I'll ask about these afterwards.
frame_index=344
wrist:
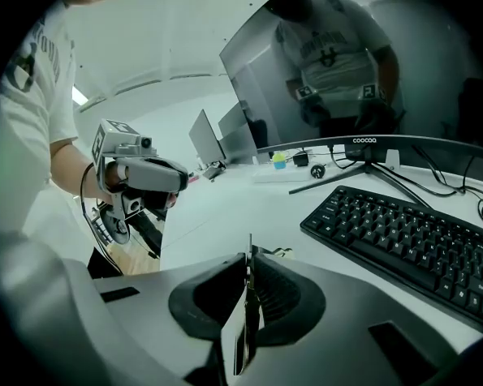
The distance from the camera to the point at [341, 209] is 160 mm.
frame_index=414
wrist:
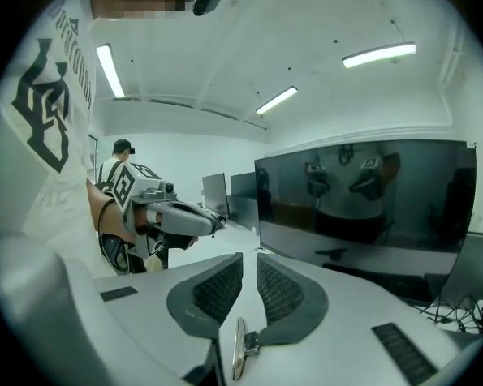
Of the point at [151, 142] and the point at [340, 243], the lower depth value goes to the point at [340, 243].
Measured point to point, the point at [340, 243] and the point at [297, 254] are 156 mm apart.
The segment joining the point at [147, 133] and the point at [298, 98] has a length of 4227 mm.
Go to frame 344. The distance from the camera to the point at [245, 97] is 309 mm.
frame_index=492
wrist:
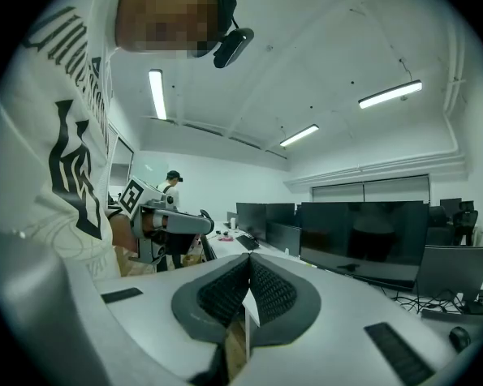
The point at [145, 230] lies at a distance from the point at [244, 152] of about 4198 mm.
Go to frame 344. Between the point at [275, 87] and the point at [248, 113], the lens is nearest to the point at [275, 87].
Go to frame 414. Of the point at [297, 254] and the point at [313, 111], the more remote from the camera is the point at [313, 111].
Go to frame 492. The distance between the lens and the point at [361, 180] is 2481 mm.
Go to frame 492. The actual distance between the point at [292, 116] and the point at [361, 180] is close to 2574 mm.
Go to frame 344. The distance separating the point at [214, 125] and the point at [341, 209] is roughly 3634 mm.
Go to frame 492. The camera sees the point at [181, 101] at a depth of 2270 mm.
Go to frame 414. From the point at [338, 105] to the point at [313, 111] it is 744 mm.
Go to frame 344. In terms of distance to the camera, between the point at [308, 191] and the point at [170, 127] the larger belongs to the point at [170, 127].
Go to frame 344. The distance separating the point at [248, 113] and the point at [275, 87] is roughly 125 mm.
